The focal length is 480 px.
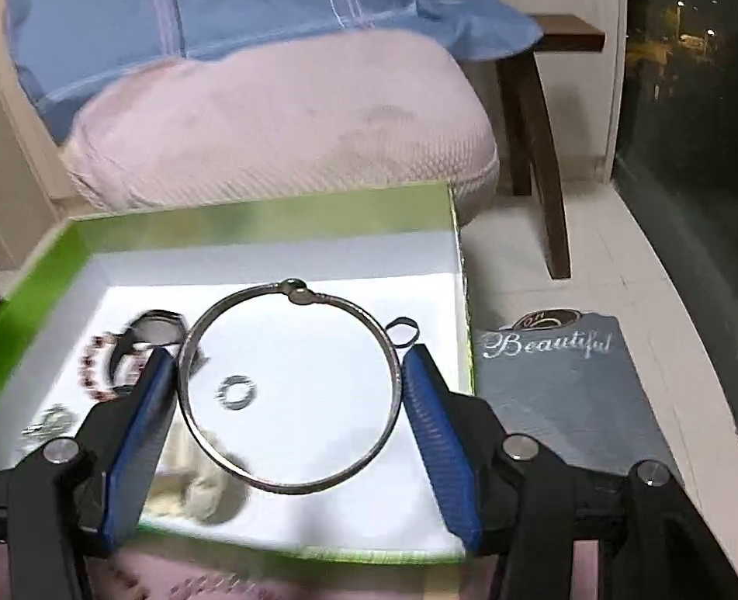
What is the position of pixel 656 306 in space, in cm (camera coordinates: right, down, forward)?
(56.5, 3.1, 81.2)

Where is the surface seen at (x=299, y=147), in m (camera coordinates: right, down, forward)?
(-0.047, -0.104, 0.315)

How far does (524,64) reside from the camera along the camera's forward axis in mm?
676

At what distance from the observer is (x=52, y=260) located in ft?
0.931

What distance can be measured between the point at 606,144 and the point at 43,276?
1162 millimetres

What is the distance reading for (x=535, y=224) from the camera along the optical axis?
101.0 cm

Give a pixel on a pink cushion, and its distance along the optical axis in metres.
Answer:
(285, 119), 0.352 metres

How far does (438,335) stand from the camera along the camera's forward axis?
0.914 ft

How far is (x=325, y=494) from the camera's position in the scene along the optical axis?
221 millimetres

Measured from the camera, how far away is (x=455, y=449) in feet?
0.278

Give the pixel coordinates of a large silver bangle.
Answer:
[297,286]

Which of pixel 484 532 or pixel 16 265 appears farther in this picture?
pixel 16 265

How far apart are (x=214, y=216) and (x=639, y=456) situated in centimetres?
29.1

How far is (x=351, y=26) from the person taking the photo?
74.1 cm

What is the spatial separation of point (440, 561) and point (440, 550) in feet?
0.231

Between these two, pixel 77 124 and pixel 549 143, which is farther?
pixel 549 143

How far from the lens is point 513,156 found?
1.008 meters

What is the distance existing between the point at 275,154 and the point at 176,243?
0.093 metres
